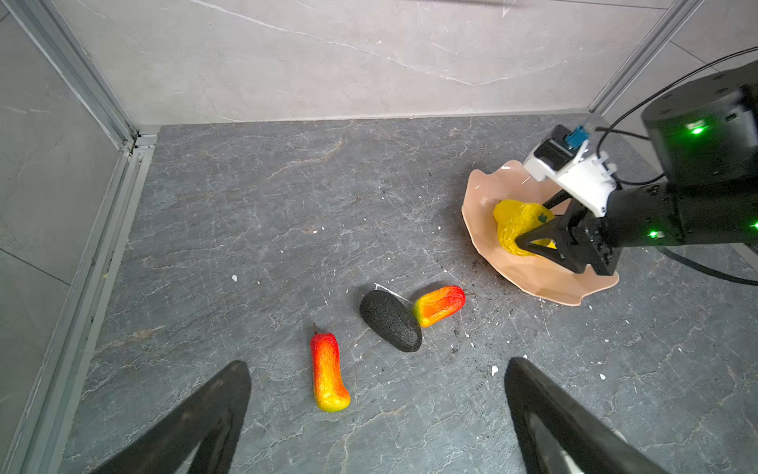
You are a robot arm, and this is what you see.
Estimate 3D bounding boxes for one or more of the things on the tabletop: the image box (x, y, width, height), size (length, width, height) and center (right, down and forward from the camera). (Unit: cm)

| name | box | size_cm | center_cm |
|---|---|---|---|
| red and yellow pepper | [311, 333, 40, 79] | [7.6, 3.5, 3.5] | [-6.1, 15.1, 32.1] |
| dark green avocado | [359, 290, 63, 62] | [8.8, 4.4, 4.0] | [1.6, 10.7, 35.7] |

